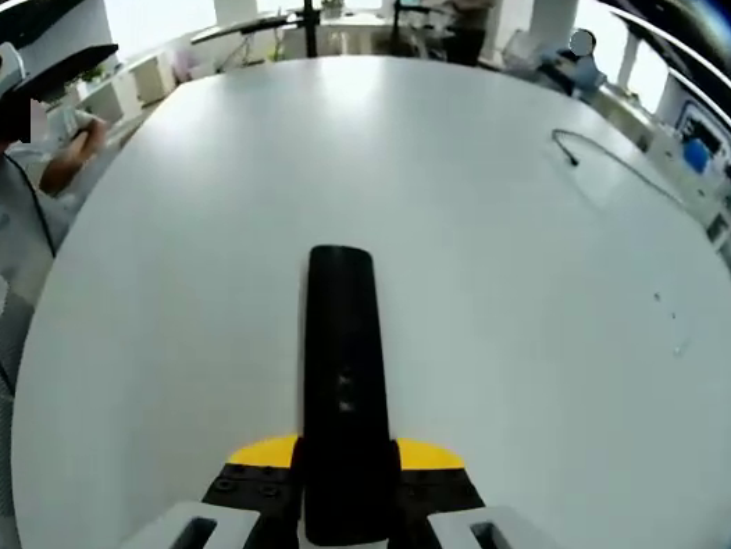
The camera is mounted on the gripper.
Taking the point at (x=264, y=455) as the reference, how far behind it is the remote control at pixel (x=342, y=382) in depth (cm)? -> 3.5
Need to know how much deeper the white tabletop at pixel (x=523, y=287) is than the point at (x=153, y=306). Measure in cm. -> 2.4
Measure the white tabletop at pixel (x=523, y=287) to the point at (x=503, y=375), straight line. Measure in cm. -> 6.7
